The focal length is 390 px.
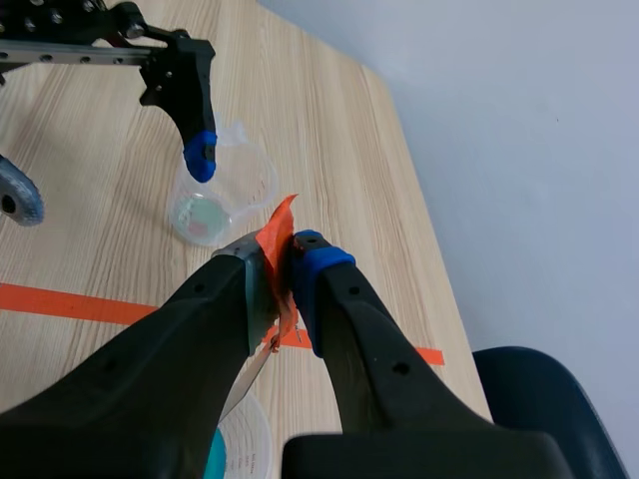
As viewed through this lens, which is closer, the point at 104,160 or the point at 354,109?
the point at 104,160

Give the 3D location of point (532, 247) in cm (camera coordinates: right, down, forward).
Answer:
(51.0, 2.7, 95.5)

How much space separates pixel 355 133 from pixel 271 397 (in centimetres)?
48.5

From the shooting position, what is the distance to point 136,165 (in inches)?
15.97

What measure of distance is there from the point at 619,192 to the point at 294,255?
935mm

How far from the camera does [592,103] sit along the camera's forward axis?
75.0cm

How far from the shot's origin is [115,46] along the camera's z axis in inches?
9.20

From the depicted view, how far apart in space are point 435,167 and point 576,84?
0.327 meters

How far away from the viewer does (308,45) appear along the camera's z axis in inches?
30.59

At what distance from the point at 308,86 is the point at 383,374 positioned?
69.1 cm

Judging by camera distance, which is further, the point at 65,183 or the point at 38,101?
the point at 38,101

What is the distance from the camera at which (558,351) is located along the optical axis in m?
1.078

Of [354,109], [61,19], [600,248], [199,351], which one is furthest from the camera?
[600,248]

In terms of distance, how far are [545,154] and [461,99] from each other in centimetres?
21.5

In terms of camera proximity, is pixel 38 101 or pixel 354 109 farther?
pixel 354 109

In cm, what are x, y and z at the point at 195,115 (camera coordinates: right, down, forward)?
(-8.4, -7.8, 25.0)

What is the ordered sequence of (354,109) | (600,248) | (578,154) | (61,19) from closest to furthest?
(61,19) → (354,109) → (578,154) → (600,248)

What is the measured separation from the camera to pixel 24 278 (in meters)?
0.295

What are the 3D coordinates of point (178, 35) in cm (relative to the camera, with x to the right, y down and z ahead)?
(-9.1, -12.5, 23.9)

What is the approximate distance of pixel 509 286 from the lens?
3.405ft

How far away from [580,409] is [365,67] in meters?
0.753

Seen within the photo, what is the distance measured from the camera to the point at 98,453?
1.65 inches

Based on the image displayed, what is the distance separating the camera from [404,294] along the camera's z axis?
0.532 meters
